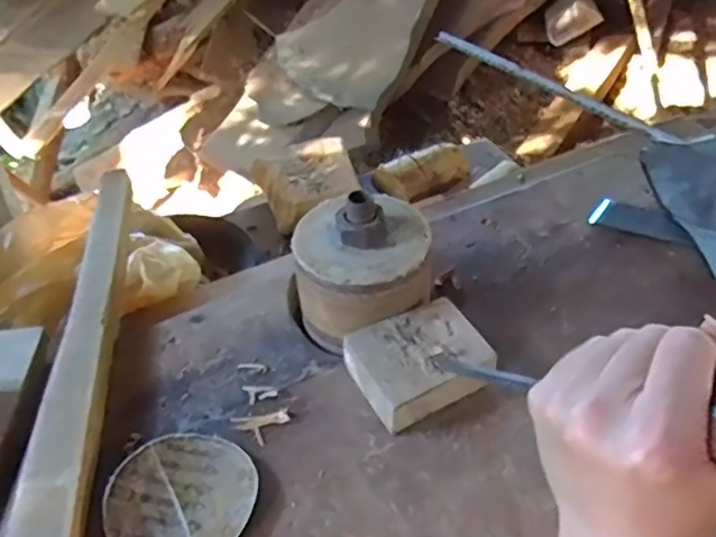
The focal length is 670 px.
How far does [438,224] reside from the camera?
1.973 feet

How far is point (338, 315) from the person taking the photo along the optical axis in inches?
18.63

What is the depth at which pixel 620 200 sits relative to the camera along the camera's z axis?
2.020ft

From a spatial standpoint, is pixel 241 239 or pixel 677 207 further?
pixel 241 239

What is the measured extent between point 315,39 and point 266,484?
5.234 feet

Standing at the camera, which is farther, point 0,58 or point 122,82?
point 122,82

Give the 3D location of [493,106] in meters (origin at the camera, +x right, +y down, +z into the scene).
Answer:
(0.437, -0.524, 2.156)

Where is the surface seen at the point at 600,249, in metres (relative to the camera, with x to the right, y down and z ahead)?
(0.206, -0.016, 0.565)

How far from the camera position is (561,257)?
557 millimetres

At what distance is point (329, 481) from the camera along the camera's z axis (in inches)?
16.51

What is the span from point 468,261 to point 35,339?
343 mm

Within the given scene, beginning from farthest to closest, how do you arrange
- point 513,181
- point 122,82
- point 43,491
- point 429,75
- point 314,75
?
point 122,82 → point 429,75 → point 314,75 → point 513,181 → point 43,491

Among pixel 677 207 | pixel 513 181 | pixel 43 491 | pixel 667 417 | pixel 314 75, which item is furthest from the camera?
pixel 314 75

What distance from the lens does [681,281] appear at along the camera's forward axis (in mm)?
528

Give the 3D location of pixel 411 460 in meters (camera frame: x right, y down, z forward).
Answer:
(0.034, 0.123, 0.430)

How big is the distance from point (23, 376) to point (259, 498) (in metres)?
0.195

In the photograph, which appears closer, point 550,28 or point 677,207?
point 677,207

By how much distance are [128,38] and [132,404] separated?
1.994 m

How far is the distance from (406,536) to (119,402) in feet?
0.724

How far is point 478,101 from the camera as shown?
7.020 feet

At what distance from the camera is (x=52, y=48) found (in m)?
1.862

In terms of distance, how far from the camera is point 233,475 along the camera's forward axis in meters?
0.420

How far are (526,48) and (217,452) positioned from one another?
2.185m
